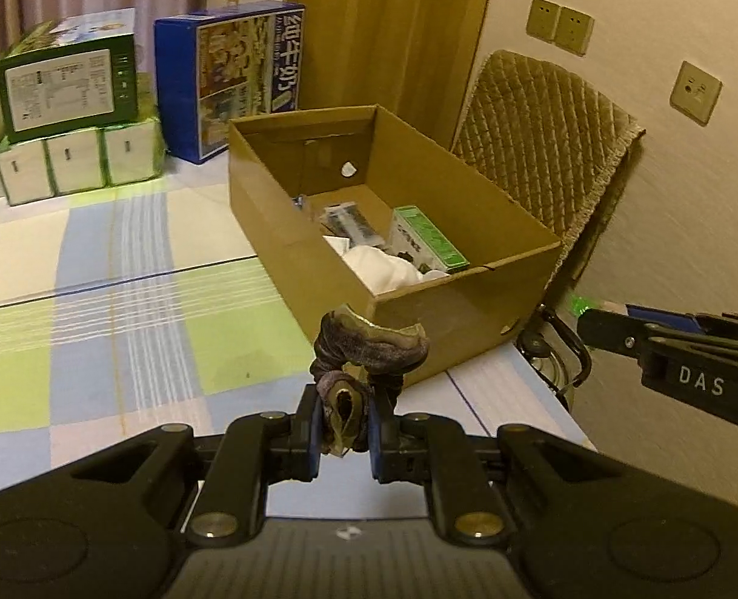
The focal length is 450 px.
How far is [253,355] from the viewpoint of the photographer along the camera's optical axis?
41.3 centimetres

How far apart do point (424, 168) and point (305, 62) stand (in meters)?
0.458

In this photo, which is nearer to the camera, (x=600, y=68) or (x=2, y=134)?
(x=2, y=134)

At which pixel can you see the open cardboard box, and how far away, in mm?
[518, 259], 363 mm

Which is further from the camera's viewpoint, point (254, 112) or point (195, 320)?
point (254, 112)

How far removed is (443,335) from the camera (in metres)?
0.376

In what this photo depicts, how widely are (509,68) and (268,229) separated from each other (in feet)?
2.354

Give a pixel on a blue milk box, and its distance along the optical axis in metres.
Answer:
(232,77), 0.618 metres

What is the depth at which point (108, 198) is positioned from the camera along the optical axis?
554mm

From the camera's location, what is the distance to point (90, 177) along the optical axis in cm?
54.7

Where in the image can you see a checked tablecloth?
(56, 277)

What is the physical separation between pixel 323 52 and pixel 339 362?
2.765 ft

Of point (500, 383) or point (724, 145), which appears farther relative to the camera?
point (724, 145)

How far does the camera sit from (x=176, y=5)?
47.52 inches

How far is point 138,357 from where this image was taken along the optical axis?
1.260 ft

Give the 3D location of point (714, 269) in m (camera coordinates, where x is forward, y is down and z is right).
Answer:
(0.632, -0.047, 0.617)

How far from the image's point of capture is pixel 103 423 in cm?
32.6

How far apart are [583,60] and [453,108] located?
398 mm

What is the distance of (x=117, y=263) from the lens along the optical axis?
469 millimetres

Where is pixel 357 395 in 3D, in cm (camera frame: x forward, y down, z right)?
(13.8, 3.0, -0.4)
